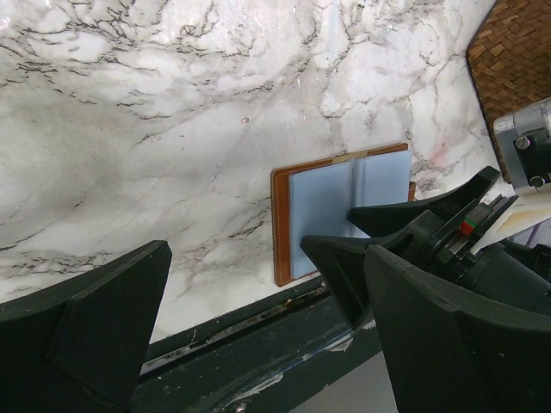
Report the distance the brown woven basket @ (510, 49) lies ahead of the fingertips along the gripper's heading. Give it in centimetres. Along the gripper's pointing direction, the brown woven basket @ (510, 49) lies ahead of the fingertips by 23.9 centimetres.
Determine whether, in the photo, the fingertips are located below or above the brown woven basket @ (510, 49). In the photo, the fingertips are below the brown woven basket @ (510, 49).
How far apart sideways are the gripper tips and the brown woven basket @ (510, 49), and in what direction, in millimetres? Laterally, the brown woven basket @ (510, 49) lies away from the gripper tips by 227 millimetres right.
